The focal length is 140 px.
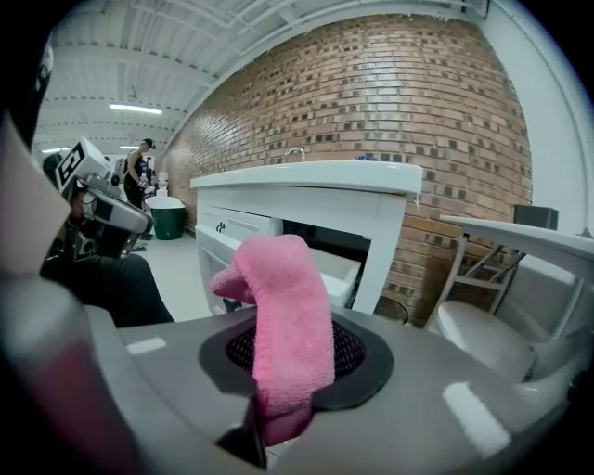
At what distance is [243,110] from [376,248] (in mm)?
1668

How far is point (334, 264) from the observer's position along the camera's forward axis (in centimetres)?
34.9

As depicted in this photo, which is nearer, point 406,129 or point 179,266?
point 406,129

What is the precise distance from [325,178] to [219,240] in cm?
22.5

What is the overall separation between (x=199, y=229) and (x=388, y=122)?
0.906m

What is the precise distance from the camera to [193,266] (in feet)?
4.251

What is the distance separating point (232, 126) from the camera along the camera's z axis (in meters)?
1.170

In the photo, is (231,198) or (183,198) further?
(183,198)

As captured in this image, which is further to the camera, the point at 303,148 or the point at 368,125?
the point at 303,148

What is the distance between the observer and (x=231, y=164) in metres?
1.232

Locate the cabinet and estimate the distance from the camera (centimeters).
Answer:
(307, 186), 32.6 centimeters

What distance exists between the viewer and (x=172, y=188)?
2765 mm

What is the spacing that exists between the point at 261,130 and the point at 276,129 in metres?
0.174

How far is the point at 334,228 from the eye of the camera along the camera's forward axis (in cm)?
31.0

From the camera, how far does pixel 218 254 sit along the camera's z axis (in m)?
0.193

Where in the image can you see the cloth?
[282, 324]

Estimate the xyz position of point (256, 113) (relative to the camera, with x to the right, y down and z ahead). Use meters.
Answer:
(-0.384, -1.091, 0.979)

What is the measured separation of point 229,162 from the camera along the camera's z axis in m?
1.243

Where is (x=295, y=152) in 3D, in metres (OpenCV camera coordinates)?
(-0.028, -0.553, 0.844)
